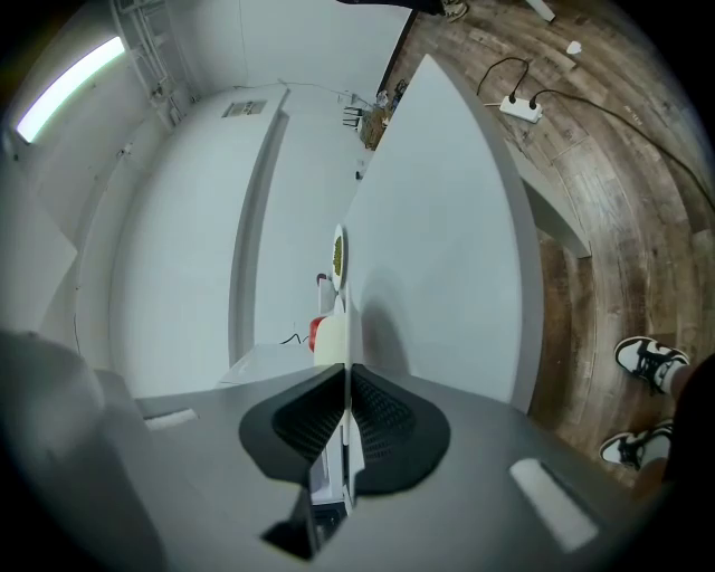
The distance between the lens and the point at (280, 306) is 1.31 m.
Of the point at (280, 223) and the point at (215, 301), the lower depth value goes to the point at (215, 301).
Measured point to point, the point at (330, 266) and the point at (246, 299) are 0.76 m apart.
By my estimate, the point at (330, 266) is 1.45 m from the camera.
The range from the camera to the point at (246, 299) is 1.24 m.
The z-distance from the camera to the point at (248, 174) is 1.21 m.
